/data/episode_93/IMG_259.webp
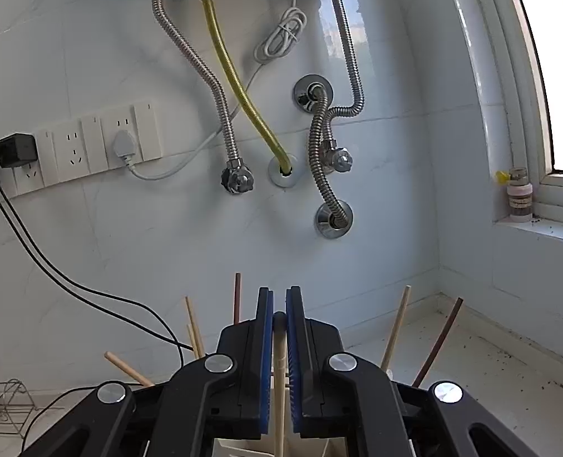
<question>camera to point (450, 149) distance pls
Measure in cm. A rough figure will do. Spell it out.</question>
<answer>Fifty-three centimetres</answer>
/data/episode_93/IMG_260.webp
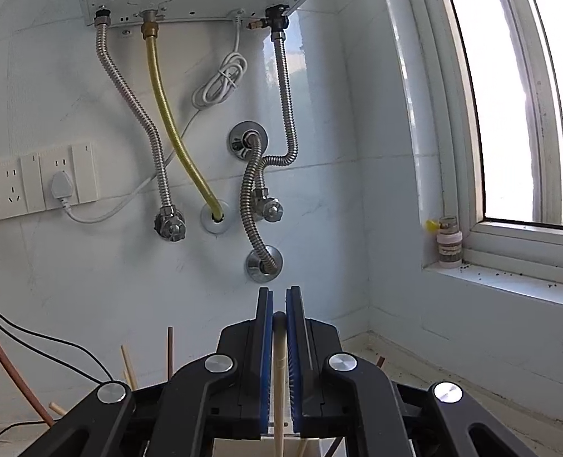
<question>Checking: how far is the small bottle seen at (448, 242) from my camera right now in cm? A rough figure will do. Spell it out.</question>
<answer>Fifty centimetres</answer>
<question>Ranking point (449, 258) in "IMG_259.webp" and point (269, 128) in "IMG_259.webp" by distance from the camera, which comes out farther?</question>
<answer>Point (449, 258) in "IMG_259.webp"</answer>
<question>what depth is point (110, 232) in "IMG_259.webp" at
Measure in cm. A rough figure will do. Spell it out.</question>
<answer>Forty-eight centimetres</answer>
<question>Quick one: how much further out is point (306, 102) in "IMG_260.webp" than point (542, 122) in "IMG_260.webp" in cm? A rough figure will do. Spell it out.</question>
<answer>Twenty centimetres</answer>
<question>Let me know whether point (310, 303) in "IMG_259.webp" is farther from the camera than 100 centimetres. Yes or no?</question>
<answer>No</answer>
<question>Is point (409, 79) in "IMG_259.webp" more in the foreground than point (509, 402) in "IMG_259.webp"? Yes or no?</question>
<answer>No</answer>
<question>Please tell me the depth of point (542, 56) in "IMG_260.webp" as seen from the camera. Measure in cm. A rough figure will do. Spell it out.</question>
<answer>Thirty-four centimetres</answer>
